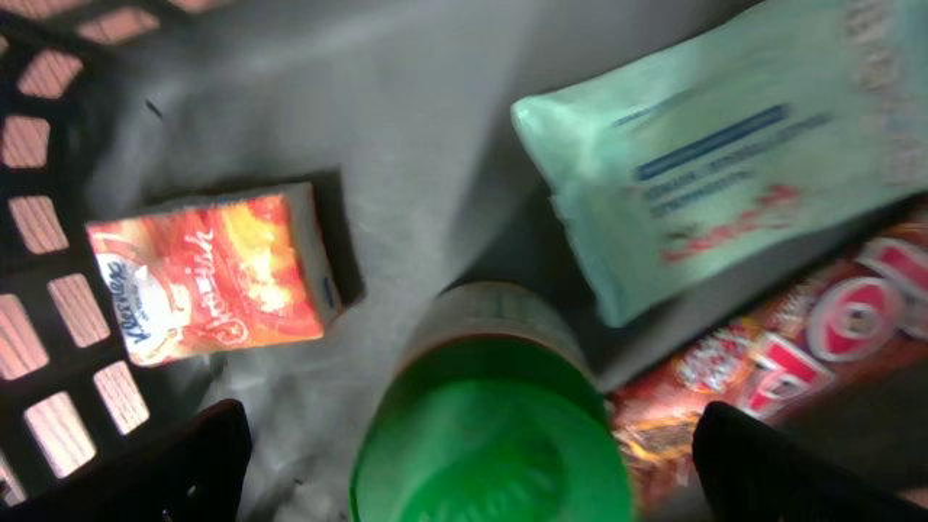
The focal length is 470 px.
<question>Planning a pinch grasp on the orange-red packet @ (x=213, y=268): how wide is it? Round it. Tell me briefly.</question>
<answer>It measures about 5 centimeters.</answer>
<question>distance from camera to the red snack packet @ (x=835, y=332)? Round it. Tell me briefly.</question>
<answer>Maybe 16 centimeters.</answer>
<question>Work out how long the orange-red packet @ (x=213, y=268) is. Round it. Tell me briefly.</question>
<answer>I'd say 7 centimeters.</answer>
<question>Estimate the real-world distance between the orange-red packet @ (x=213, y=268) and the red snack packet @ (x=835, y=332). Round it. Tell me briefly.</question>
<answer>Close to 21 centimeters.</answer>
